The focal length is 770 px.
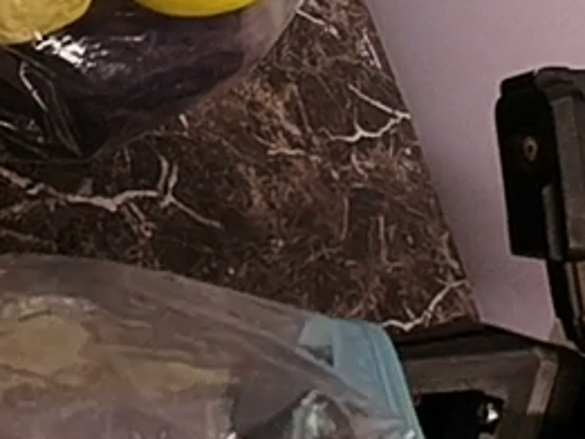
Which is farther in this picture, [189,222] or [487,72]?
[487,72]

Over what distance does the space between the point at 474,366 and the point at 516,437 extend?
23mm

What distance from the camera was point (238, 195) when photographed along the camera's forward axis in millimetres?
481

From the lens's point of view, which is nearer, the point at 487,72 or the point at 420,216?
the point at 420,216

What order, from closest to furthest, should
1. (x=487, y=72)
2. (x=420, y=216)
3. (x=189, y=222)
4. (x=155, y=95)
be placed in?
(x=155, y=95) < (x=189, y=222) < (x=420, y=216) < (x=487, y=72)

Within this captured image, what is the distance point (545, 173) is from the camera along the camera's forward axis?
0.20 metres

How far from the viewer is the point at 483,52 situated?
806 mm

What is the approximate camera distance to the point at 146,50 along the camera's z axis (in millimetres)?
295

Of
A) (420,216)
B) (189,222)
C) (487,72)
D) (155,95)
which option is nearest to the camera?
(155,95)

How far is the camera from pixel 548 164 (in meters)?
0.20

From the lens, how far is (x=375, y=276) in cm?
59.0

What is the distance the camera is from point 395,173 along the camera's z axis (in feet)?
2.26

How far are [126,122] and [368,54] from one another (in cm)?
46.1

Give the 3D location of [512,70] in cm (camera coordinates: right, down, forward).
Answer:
(23.4, -15.9, 78.9)

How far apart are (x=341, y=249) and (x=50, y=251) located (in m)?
0.26

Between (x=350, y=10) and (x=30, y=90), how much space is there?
19.86 inches

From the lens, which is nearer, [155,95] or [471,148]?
[155,95]

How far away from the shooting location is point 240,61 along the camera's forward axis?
0.33m

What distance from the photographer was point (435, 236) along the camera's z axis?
2.333 feet

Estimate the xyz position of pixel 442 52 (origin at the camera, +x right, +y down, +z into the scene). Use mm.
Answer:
(167, -185, 831)

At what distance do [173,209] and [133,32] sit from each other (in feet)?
0.49

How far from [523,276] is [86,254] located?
0.55 metres

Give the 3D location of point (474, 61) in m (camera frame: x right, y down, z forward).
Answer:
(0.198, -0.172, 0.812)
